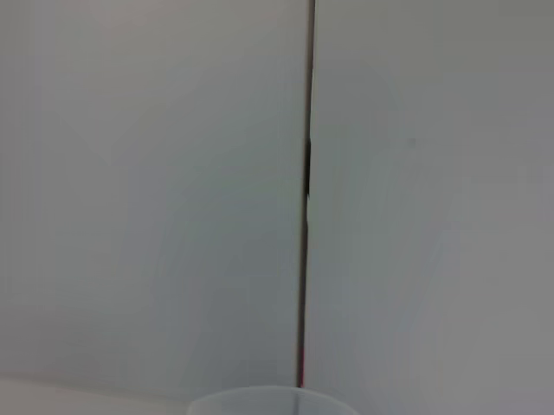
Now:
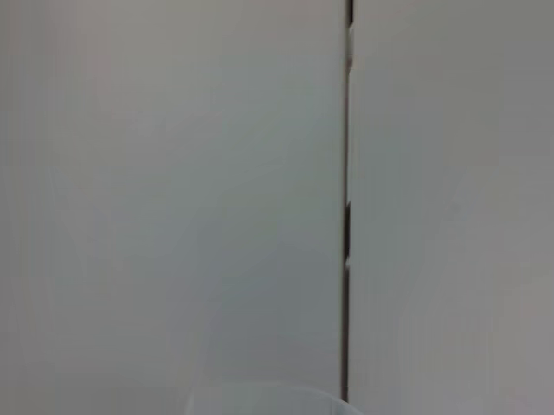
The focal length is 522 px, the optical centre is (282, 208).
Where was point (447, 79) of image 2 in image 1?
[412, 17]
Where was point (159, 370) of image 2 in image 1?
[128, 303]
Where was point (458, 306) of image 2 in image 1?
[415, 242]
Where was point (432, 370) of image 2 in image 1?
[388, 303]
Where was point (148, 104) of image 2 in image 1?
[113, 38]
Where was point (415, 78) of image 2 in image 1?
[381, 15]
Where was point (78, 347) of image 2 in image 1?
[48, 280]
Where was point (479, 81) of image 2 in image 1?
[443, 20]
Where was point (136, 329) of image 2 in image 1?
[105, 264]
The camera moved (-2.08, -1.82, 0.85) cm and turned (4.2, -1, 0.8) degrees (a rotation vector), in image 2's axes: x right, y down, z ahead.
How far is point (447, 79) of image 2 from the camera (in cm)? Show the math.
Same point in image 1: (412, 17)
Lens distortion: small
Without the rotation = (412, 17) rotated by (-4.2, 1, -0.8) degrees = (416, 57)
Shift in x = 416 - 447 = -31 px
Pixels from centre = 416 - 282 = 134 px
Depth = (focal length · move right - pixels from centre · move ahead) / shift = (522 · (-2.08) - 134 · 0.85) / (-31) = (-1085.76 - 113.9) / (-31) = -1199.66 / (-31) = 38.7 cm
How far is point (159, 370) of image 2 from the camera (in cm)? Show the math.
Same point in image 1: (128, 303)
Lens distortion: small
Without the rotation = (128, 303) rotated by (-4.2, 1, -0.8) degrees = (137, 345)
Shift in y = 345 - 370 = -25 px
Pixels from centre = 345 - 208 = 137 px
Depth = (focal length · move down - pixels from centre · move ahead) / shift = (522 · (-1.82) - 137 · 0.85) / (-25) = (-950.04 - 116.45) / (-25) = -1066.49 / (-25) = 42.7 cm
